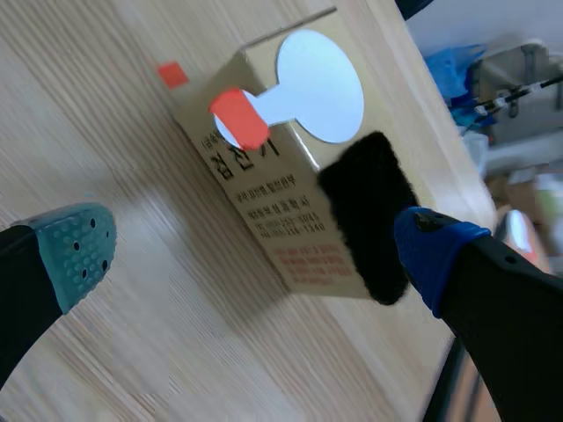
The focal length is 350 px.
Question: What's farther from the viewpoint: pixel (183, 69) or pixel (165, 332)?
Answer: pixel (183, 69)

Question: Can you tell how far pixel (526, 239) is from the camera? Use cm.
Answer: 63.7

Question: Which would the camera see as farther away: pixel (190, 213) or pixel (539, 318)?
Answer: pixel (190, 213)

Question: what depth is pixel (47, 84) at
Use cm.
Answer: 21.3

